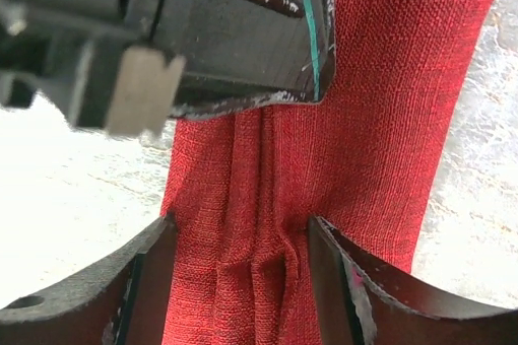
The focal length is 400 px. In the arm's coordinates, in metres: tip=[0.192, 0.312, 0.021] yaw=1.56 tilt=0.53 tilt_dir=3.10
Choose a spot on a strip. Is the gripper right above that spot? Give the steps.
Strip: pixel (379, 78)
Where the gripper would land: (239, 226)
Gap right in the image ≈ 0.045 m
Gap up in the image ≈ 0.054 m
Image right, in the arm's axes = (cos(yaw), sin(yaw)) = (cos(1.56), sin(1.56)) = (0.011, 1.000)
Image up, in the arm's axes = (-sin(yaw), cos(yaw)) = (-1.000, 0.011)
Move = gap right × image right + gap up × image up = 0.045 × (0.011, 1.000) + 0.054 × (-1.000, 0.011) = (-0.054, 0.046) m
Target = tip + move = (0.192, 0.312) + (-0.054, 0.046) = (0.138, 0.358) m
Distance to move = √((-0.054)² + 0.046²) = 0.071 m
Lined up (within 0.02 m)? 0.071 ≥ 0.02, so no
